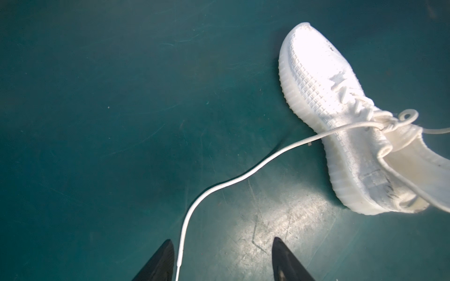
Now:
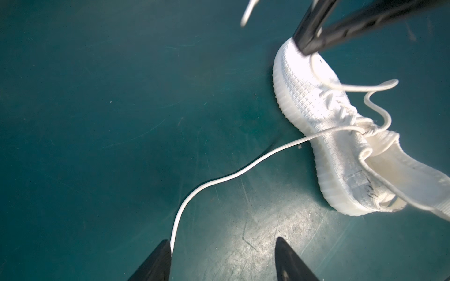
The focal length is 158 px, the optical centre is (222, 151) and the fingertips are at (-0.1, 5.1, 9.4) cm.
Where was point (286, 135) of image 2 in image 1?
[294, 132]
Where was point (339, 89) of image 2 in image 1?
[353, 79]
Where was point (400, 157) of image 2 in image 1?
[423, 154]
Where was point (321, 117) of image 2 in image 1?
[333, 112]
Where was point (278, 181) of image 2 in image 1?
[288, 181]
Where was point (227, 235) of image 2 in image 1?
[237, 240]
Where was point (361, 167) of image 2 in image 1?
[379, 166]
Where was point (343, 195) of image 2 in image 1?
[358, 195]
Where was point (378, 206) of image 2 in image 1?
[399, 207]
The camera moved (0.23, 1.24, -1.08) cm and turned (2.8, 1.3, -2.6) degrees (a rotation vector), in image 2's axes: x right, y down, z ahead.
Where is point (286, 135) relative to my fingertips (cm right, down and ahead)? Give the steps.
Match in image 1: (294, 132)
Lens distortion: small
With the camera's turn undone = (294, 132) rotated by (-2.8, -1.3, 2.6) degrees = (290, 143)
Shift in y = 143 - 135 = 8 px, too small to triangulate
Depth by eye ≈ 23.2 cm
Right of the camera ≈ 9.5 cm
Down from the camera ≈ -2.2 cm
Offset = (right, down, depth) - fingertips = (9.5, -2.2, 23.2) - (-0.1, 5.1, 9.4) = (9.6, -7.3, 13.8) cm
Between the fingers? no
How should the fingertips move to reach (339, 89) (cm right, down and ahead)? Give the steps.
Match in image 1: (353, 79)
Lens distortion: small
With the camera's turn undone = (353, 79) rotated by (-2.8, -1.3, 2.6) degrees = (347, 95)
Shift in x = 347 - 339 = 8 px, too small to triangulate
Depth by eye ≈ 21.8 cm
Right of the camera ≈ 16.2 cm
Down from the camera ≈ -8.1 cm
Offset = (right, down, depth) - fingertips = (16.2, -8.1, 21.8) - (-0.1, 5.1, 9.4) = (16.3, -13.2, 12.4) cm
Between the fingers? no
